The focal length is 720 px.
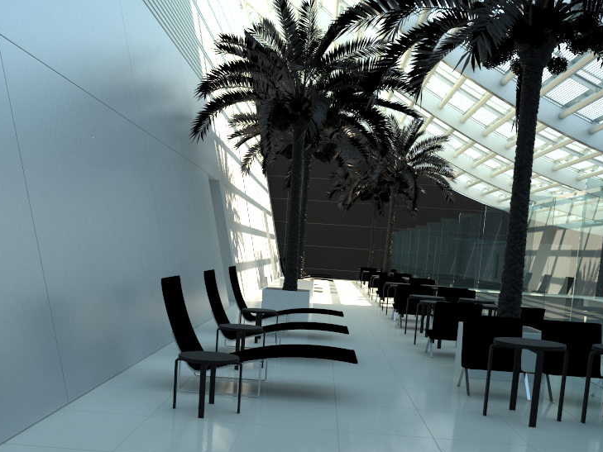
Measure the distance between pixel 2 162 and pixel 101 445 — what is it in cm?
251

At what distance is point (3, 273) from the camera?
5.59 m

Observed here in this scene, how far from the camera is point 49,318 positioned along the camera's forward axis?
629 centimetres

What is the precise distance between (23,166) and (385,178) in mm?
23864

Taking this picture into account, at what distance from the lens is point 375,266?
132 ft

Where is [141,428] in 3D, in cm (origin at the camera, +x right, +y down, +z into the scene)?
(-130, 164, 566)

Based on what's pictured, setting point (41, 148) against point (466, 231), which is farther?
point (466, 231)

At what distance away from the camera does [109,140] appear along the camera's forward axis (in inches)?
372

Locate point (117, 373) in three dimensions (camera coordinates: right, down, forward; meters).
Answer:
(-2.07, 1.64, 7.88)

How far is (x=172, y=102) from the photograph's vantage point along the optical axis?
14.6 metres

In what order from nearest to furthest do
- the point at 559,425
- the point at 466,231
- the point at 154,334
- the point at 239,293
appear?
the point at 559,425
the point at 154,334
the point at 239,293
the point at 466,231

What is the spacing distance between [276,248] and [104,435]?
110ft

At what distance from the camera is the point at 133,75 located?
11544 mm

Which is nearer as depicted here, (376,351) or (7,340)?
(7,340)

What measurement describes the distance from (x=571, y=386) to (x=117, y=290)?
5.88 metres

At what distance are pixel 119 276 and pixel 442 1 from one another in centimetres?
552

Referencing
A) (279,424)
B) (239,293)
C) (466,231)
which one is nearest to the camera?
(279,424)

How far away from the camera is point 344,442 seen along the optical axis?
18.6ft

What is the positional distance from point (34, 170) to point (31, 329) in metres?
1.57

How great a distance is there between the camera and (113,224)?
8.90 meters

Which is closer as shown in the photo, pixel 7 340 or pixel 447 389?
pixel 7 340

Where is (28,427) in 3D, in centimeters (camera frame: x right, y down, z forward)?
(-215, 157, 545)

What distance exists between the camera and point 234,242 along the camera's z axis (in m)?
20.8
